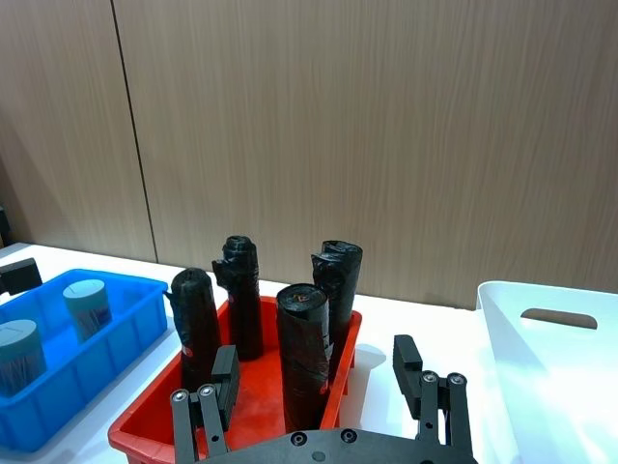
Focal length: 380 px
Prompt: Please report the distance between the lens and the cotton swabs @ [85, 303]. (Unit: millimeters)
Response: 488 millimeters

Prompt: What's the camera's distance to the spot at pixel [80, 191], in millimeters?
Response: 758 millimeters

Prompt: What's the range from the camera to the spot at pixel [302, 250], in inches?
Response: 25.8 inches

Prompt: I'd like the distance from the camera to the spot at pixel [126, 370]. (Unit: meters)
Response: 0.482 meters

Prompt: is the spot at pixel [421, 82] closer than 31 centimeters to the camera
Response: No

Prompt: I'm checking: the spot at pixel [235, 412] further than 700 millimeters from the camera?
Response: No

